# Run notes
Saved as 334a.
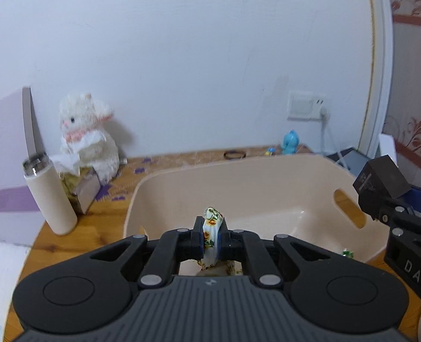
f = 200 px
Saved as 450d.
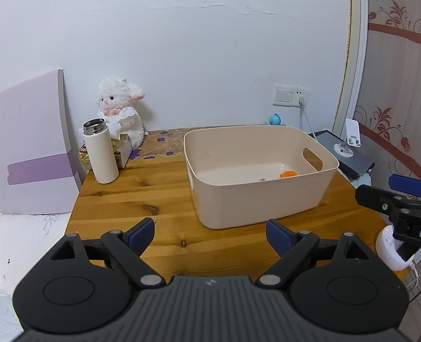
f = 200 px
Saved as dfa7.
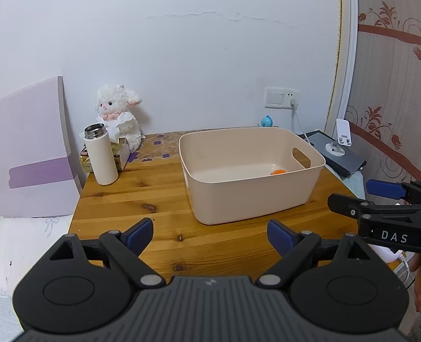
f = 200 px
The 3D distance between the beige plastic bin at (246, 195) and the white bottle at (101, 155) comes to 34.9 centimeters.
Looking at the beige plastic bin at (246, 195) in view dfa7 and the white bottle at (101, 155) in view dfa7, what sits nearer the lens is the beige plastic bin.
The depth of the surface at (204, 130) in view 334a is 56.6 centimeters.
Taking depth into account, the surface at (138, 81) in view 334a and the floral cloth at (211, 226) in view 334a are 47.2 centimeters apart.
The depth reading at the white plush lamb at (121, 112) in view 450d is 53.4 centimeters.
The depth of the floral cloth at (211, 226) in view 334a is 11.8 centimeters.
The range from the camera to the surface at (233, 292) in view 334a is 5.4 centimeters.
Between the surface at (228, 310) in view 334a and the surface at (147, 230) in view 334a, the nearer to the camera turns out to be the surface at (228, 310) in view 334a.
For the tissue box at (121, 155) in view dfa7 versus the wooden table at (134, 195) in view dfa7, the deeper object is the tissue box.
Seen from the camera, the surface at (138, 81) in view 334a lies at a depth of 46.2 centimeters.
